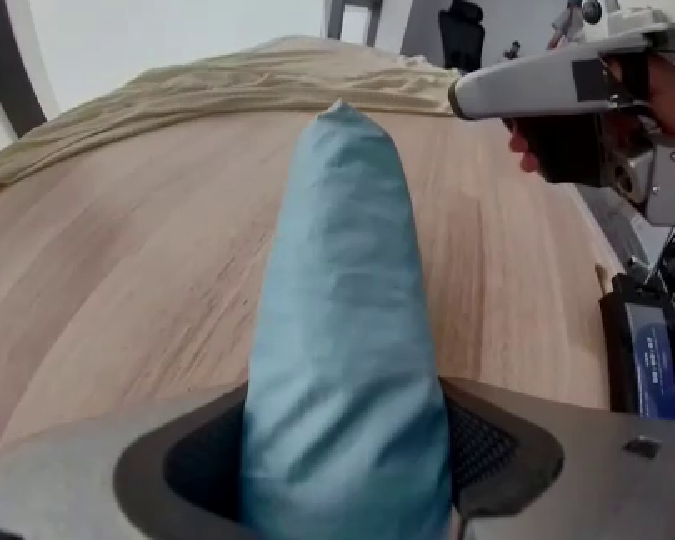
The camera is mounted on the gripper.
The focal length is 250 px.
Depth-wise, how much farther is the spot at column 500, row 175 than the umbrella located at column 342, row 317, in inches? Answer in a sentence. Taking the umbrella located at column 342, row 317 as the reference, the spot at column 500, row 175 is farther away by 6.5 inches.
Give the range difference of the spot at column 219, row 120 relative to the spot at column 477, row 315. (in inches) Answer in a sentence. With the spot at column 477, row 315 set to zero depth, the spot at column 219, row 120 sits at 3.7 inches.
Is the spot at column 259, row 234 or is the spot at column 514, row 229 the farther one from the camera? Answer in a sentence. Between the spot at column 259, row 234 and the spot at column 514, row 229, the object deeper in the scene is the spot at column 514, row 229.
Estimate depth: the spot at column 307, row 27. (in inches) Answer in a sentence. Along the camera's viewing axis, the spot at column 307, row 27 is 43.7 inches out.
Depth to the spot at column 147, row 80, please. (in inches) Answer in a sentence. The spot at column 147, row 80 is at a depth of 11.5 inches.
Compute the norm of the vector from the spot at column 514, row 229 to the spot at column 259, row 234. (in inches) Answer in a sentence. The Euclidean distance from the spot at column 514, row 229 to the spot at column 259, row 234 measures 8.8 inches.
